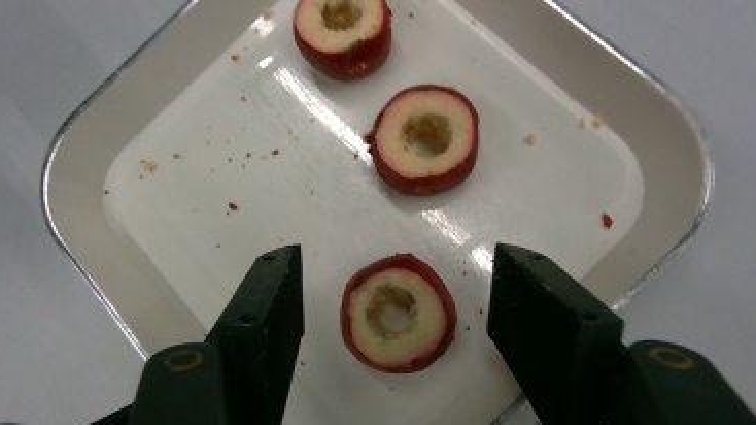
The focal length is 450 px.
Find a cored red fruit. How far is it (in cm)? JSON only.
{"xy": [423, 139], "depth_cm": 12.3}
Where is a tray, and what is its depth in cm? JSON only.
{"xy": [211, 170], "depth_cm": 14.7}
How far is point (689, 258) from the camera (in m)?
0.126
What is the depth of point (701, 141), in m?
0.111
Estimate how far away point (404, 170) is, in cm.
11.8
